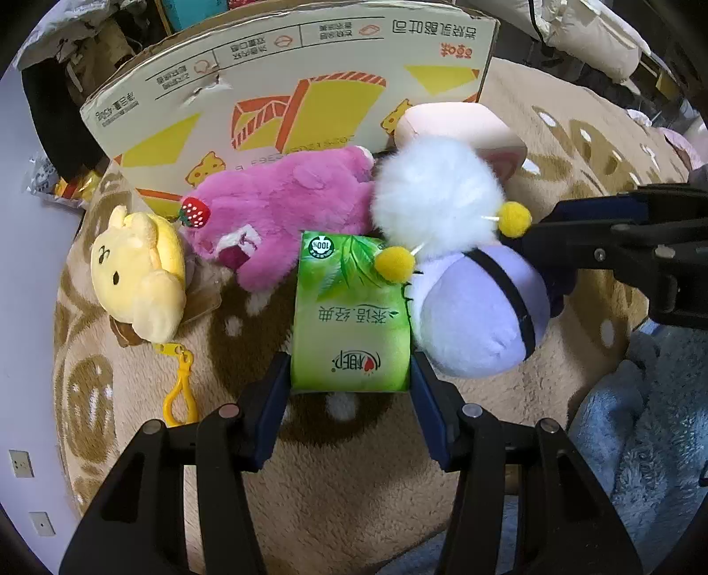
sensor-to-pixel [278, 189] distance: 12 centimeters
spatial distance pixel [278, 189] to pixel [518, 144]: 15 centimeters
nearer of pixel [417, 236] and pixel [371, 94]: pixel [417, 236]
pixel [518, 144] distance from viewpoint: 13 centimeters
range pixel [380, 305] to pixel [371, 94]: 12 centimeters
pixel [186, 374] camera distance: 13 centimeters
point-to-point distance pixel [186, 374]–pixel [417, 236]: 14 centimeters
